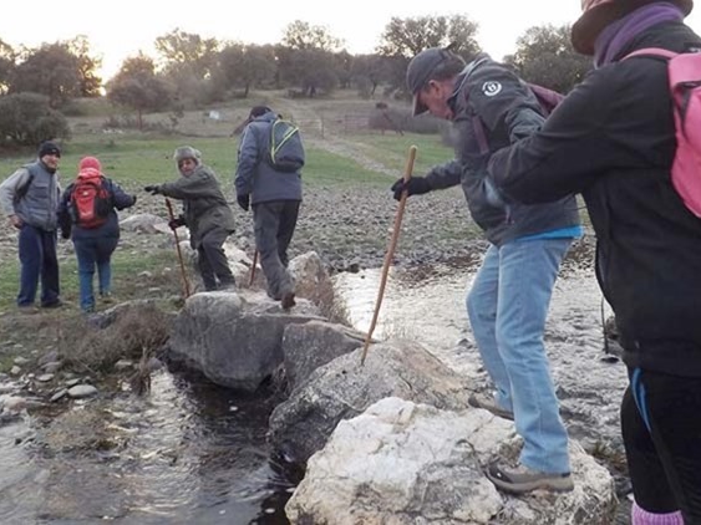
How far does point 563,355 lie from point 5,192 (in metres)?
7.33

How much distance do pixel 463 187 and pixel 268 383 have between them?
13.3ft

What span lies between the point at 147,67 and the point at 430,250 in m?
56.1

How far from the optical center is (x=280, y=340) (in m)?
8.03

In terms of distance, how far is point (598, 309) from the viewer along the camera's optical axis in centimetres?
1192

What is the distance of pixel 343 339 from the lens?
23.5 ft

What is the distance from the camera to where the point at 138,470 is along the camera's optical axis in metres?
6.05

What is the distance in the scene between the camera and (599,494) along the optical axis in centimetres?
460

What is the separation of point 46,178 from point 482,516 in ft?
27.1

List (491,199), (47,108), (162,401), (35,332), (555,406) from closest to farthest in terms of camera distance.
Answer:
(491,199) < (555,406) < (162,401) < (35,332) < (47,108)

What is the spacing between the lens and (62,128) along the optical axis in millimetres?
35905

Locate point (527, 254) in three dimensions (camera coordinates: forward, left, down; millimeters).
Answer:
(4078, -921, -42)

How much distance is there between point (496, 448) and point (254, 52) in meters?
73.8

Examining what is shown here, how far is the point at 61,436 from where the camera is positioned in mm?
6652

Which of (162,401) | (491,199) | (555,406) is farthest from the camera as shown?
(162,401)

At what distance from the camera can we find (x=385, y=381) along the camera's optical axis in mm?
5972

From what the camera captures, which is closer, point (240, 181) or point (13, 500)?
point (13, 500)

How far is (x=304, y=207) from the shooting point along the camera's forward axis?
71.0 feet

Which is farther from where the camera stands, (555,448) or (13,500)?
(13,500)

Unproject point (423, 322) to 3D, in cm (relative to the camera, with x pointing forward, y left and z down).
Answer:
(1126, -105, 86)

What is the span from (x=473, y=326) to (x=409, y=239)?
46.0 feet

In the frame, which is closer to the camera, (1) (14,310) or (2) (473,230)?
(1) (14,310)

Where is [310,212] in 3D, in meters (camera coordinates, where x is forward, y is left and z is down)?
(20.94, 1.05, -1.34)
